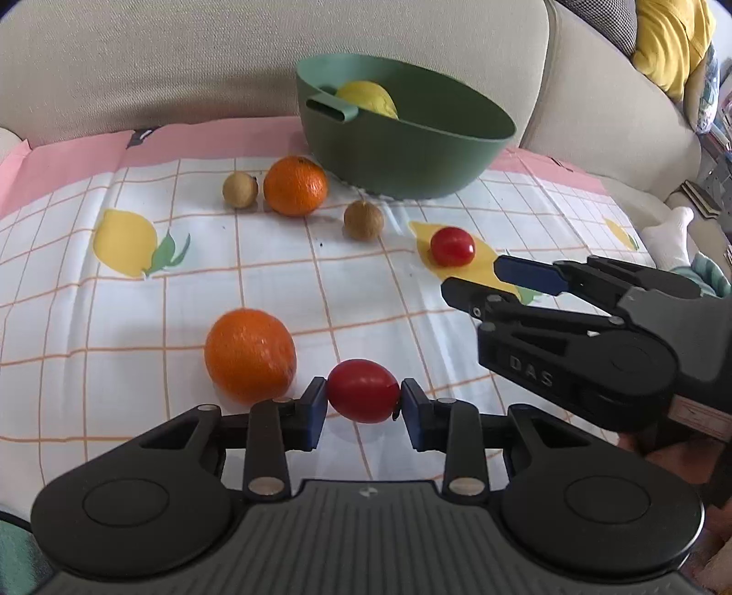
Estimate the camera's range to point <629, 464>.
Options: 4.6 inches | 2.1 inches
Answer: 2.1 inches
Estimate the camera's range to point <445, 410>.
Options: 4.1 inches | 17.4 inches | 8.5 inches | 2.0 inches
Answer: 4.1 inches
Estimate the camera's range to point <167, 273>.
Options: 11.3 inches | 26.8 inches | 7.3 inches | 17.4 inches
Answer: 7.3 inches
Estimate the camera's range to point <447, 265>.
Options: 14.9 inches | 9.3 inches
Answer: 9.3 inches
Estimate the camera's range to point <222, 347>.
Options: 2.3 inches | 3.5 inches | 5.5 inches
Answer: 5.5 inches
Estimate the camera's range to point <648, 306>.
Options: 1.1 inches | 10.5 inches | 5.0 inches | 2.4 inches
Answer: 5.0 inches
